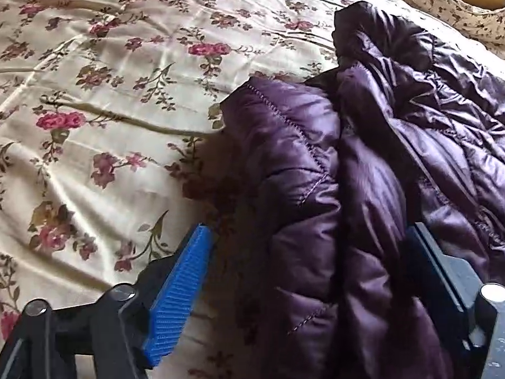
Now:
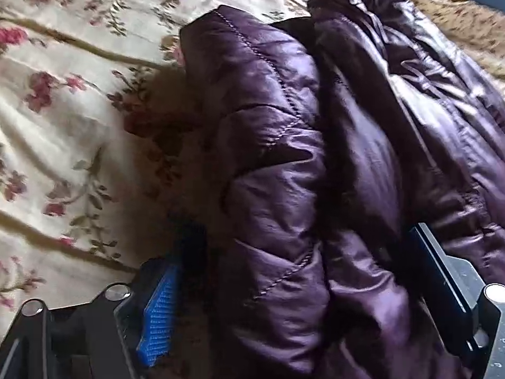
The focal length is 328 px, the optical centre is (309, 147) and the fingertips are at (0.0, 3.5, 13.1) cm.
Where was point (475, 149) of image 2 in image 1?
[485, 171]
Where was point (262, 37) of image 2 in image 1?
[290, 103]
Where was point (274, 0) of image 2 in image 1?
[311, 51]
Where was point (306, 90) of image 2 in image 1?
[331, 148]
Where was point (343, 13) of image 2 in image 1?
[359, 60]
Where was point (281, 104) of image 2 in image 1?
[309, 165]
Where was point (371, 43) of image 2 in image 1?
[378, 88]
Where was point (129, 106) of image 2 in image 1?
[186, 174]
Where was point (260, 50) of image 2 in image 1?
[288, 116]
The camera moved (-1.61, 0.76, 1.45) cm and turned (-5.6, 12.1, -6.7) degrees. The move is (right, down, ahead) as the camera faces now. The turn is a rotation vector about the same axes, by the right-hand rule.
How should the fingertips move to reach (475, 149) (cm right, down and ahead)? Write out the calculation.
Match in image 1: (485, 171)
Lens distortion: too large to triangulate
Depth by eye ~ 14.6 cm
Right of the camera ~ 8.1 cm
Down from the camera ~ 0.1 cm
Offset = (right, down, depth) - fingertips = (8.1, 0.1, 14.6) - (0.0, 3.5, 13.1) = (8.1, -3.4, 1.5) cm
Between the fingers? no
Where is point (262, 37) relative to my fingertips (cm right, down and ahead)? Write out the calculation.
Match in image 1: (290, 103)
Lens distortion: too large to triangulate
Depth by eye ~ 12.9 cm
Right of the camera ~ -1.9 cm
Down from the camera ~ -4.6 cm
Offset = (right, down, depth) - fingertips = (-1.9, -4.6, 12.9) - (0.0, 3.5, 13.1) = (-1.9, -8.1, -0.2) cm
Between the fingers? no
